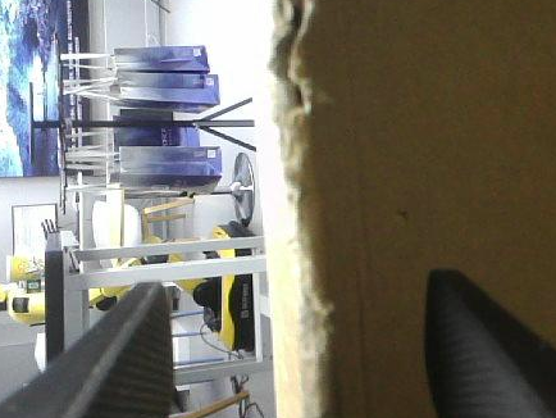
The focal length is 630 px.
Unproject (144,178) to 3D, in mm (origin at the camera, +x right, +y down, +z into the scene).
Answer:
(-462, -105, 2196)

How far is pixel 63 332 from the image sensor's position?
168.3 cm

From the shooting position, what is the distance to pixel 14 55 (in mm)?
4755

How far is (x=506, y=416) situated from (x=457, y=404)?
2.1 centimetres

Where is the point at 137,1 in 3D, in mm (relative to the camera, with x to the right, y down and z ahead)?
(-1089, -1609, 4839)

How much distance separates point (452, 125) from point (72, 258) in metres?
1.829

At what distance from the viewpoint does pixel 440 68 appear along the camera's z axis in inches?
5.84

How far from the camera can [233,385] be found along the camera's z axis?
3.743m

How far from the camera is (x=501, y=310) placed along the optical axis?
0.328 ft

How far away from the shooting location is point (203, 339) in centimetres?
376.3

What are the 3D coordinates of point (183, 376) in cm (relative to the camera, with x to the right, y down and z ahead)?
(-45.1, 79.8, 314.4)

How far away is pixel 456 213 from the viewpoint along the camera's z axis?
14.6 centimetres

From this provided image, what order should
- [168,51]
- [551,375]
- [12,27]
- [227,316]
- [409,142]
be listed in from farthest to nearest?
[12,27]
[227,316]
[168,51]
[409,142]
[551,375]

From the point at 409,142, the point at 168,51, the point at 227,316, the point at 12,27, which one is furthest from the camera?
the point at 12,27

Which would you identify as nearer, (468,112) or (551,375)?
(551,375)

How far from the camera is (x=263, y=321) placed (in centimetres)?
298.7

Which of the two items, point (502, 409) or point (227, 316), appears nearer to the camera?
point (502, 409)

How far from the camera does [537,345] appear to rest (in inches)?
3.53

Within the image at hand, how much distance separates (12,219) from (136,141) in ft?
9.586

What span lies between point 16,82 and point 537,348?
5.200 m

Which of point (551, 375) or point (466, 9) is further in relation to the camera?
point (466, 9)

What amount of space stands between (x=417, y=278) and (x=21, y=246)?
515.4cm

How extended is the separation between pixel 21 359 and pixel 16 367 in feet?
0.198
